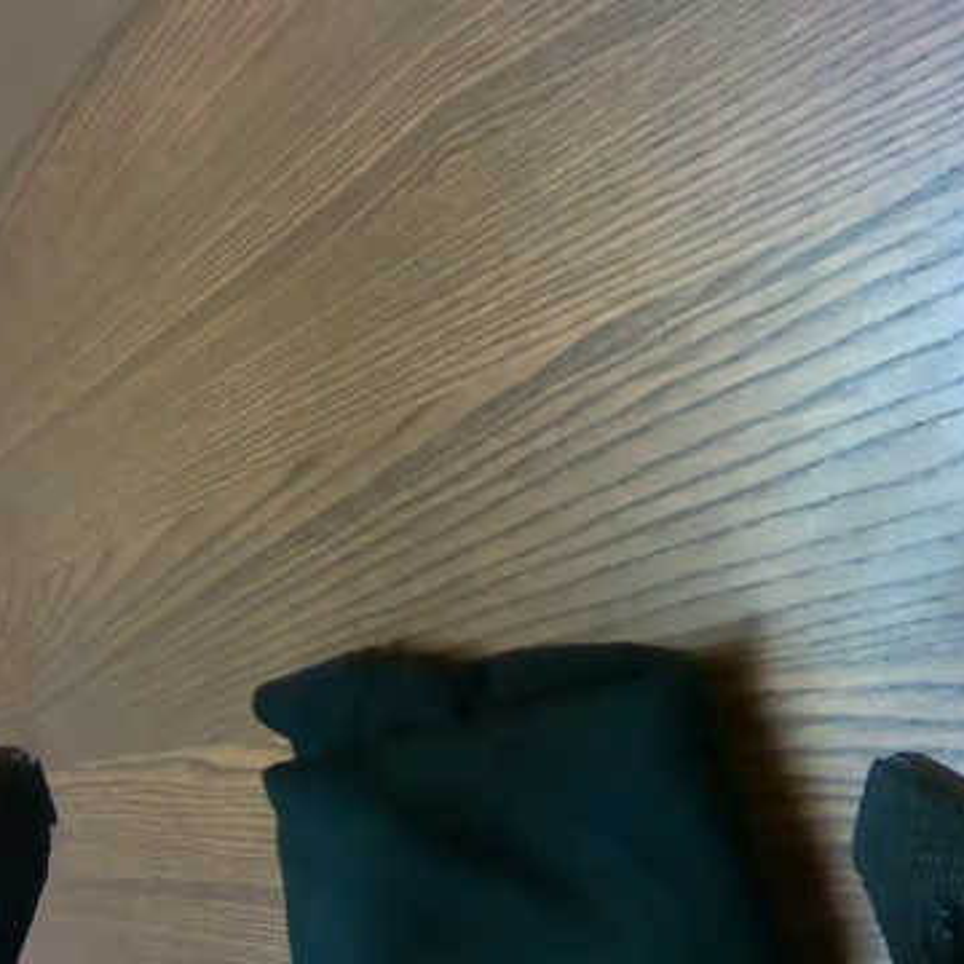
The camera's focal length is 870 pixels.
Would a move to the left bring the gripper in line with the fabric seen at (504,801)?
nope
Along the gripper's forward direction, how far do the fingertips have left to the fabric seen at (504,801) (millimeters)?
133 millimeters
